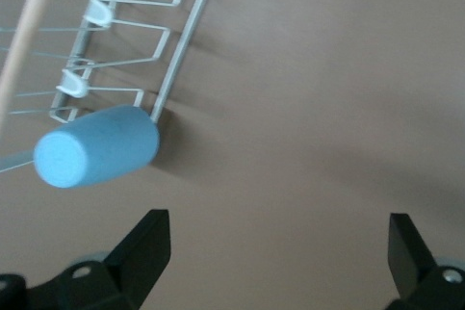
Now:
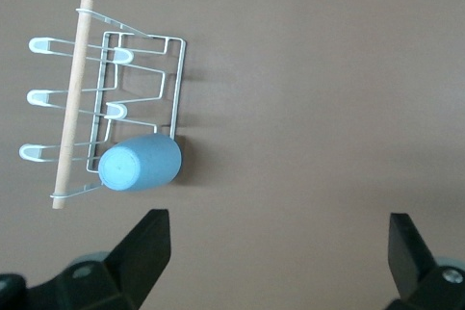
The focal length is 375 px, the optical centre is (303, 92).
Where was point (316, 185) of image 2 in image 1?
[309, 221]
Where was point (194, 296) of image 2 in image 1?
hidden
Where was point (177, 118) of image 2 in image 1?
[169, 89]
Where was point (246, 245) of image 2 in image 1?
[209, 256]
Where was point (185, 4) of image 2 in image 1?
out of view
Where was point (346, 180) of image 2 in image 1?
[346, 228]
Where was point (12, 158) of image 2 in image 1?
out of view
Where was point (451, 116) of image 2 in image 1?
out of view
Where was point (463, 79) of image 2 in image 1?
out of view
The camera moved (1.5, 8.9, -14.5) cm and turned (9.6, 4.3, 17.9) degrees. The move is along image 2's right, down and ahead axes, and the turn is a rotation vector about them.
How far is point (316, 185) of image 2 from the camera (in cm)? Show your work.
Match in image 1: (309, 221)
Lens distortion: small
With the camera's turn undone = (309, 221) rotated by (-9.6, -4.3, -17.9) degrees = (333, 290)
Parallax in y = 290 - 185 = 105 px
Pixels from centre = 290 - 92 = 198 px
Depth = (focal length × move down - pixels from centre × move ahead) / parallax = (375 × 8.9 - 198 × (-14.5)) / 105 = (3337.5 - (-2871)) / 105 = 6208.5 / 105 = 59.1 cm
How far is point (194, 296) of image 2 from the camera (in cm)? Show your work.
Match in image 1: hidden, so can't triangulate
Estimated depth ≈ 58.6 cm
